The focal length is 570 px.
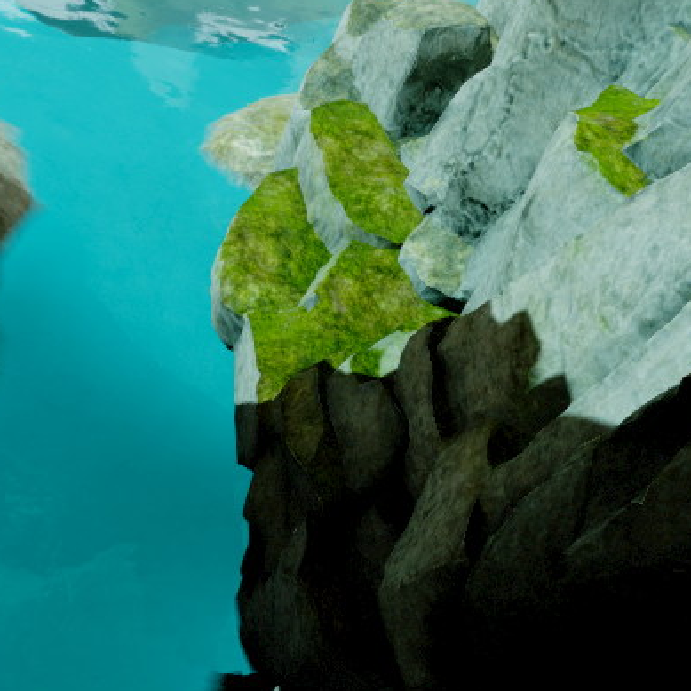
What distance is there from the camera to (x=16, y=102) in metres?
13.8

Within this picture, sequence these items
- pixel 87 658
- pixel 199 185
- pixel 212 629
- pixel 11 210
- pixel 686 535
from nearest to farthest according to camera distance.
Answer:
pixel 686 535
pixel 87 658
pixel 212 629
pixel 11 210
pixel 199 185

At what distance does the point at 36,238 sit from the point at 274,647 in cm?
935

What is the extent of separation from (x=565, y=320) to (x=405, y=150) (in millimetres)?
7366

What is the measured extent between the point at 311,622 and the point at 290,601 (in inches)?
17.4

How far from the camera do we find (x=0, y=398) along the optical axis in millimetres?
9144

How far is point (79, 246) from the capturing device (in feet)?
39.5

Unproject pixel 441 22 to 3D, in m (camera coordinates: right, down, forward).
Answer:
(1.57, -5.17, 10.23)

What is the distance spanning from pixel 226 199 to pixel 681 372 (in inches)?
499

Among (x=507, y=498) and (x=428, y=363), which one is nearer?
(x=507, y=498)

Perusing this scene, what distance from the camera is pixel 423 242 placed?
354 inches

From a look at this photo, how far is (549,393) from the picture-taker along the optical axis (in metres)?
3.87

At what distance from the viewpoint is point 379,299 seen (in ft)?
28.2

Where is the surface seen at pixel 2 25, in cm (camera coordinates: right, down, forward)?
(-861, -785, 1572)

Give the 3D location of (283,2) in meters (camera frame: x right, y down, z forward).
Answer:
(-3.17, -17.14, 32.13)

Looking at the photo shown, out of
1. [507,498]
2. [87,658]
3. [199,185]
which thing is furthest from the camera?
[199,185]

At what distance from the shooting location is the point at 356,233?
9.21 meters

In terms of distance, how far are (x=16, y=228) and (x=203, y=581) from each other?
7544 mm

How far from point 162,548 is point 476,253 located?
6647mm

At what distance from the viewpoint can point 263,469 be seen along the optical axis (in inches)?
283

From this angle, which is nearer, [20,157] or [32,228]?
[32,228]

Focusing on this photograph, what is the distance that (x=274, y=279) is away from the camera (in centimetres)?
881

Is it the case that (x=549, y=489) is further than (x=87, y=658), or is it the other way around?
(x=87, y=658)
